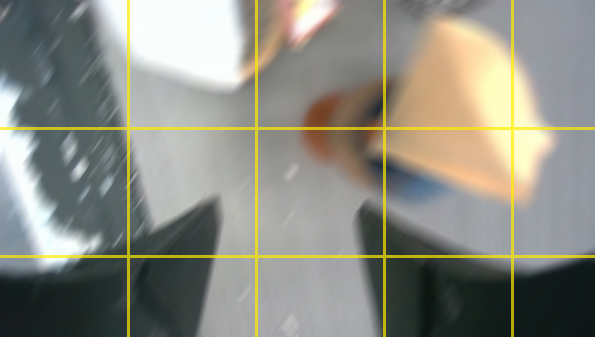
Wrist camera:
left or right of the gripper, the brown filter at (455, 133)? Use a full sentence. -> From the hand's current position, the brown filter at (455, 133) is to the right.
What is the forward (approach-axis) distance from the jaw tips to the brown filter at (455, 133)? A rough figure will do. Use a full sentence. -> To be level with the brown filter at (455, 133), the gripper must still advance 68 millimeters.
